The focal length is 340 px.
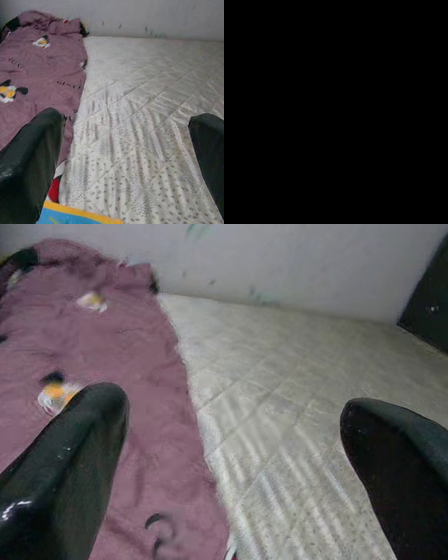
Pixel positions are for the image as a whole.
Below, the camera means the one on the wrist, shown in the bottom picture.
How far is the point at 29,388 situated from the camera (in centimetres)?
63.9

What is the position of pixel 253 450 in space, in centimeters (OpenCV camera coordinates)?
(5.7, 11.7, 67.6)

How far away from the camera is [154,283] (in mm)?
1236

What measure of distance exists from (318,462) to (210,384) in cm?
31.6

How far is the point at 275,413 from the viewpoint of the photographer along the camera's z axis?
0.807m

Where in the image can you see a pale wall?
(279,238)

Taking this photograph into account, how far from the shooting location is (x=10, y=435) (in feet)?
1.760

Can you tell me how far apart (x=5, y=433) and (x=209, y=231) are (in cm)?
104.4

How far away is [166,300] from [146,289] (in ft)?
0.353

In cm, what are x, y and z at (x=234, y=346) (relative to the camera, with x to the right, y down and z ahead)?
(3.3, -14.3, 106.8)

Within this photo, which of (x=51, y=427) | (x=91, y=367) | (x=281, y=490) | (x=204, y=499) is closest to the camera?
(x=51, y=427)

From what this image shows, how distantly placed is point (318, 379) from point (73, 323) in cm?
70.7

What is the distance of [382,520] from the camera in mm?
85

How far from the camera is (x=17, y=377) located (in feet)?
2.161

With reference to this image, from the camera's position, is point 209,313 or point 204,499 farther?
point 209,313

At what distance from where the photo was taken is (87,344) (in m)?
0.810

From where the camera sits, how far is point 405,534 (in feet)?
0.247

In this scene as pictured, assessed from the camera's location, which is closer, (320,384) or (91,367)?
(91,367)
